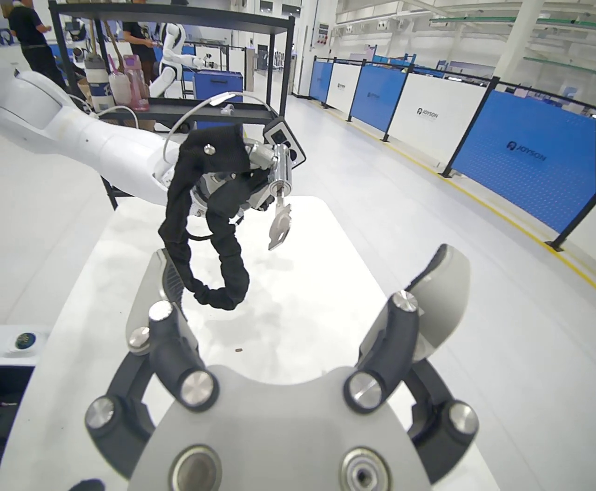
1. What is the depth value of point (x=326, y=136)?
approximately 145.6 inches
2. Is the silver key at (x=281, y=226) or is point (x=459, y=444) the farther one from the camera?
the silver key at (x=281, y=226)
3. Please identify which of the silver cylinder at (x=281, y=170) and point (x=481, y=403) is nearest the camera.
the silver cylinder at (x=281, y=170)
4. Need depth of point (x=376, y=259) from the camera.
approximately 59.7 inches
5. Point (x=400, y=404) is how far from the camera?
approximately 11.9 inches
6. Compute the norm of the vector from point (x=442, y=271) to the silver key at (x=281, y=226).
approximately 4.0 inches
